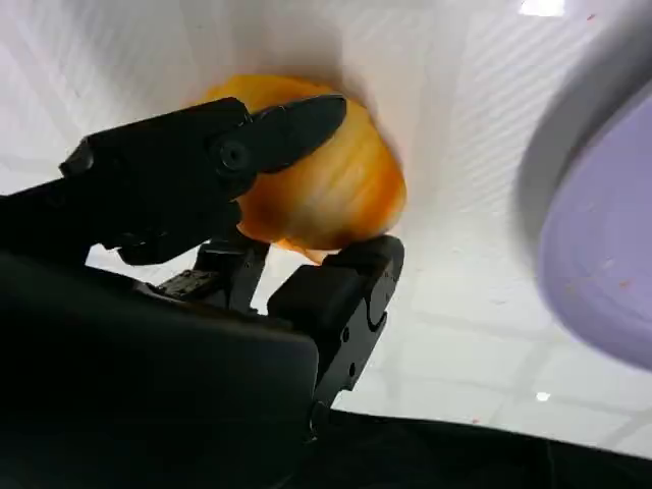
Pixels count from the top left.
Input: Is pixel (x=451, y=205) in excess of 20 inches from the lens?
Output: no
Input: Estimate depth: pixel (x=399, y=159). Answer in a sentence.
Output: Seen from the camera, pixel (x=399, y=159) lies at a depth of 6.6 inches.
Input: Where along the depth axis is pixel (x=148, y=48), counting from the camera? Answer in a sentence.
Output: The range from the camera to pixel (x=148, y=48) is 6.1 inches.
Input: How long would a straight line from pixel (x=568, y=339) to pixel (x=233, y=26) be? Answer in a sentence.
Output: Going straight from pixel (x=568, y=339) to pixel (x=233, y=26) covers 9.6 inches.
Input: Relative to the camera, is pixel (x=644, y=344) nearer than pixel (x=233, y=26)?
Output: no
